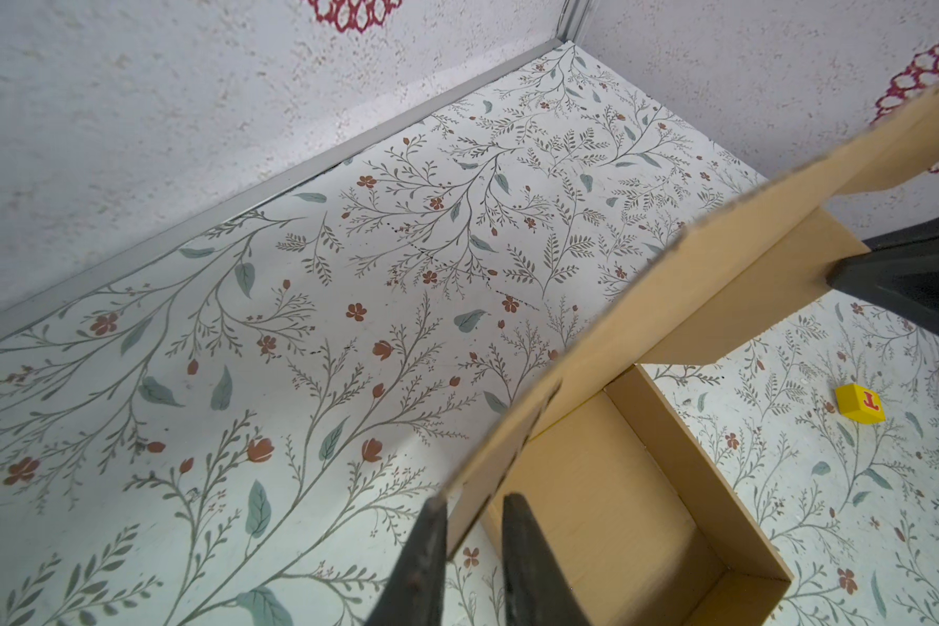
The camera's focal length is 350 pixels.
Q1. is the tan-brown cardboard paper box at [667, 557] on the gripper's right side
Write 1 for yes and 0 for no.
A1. 1

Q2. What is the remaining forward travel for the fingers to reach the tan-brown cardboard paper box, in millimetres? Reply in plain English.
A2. The axial distance from the jaws to the tan-brown cardboard paper box is 91 mm.

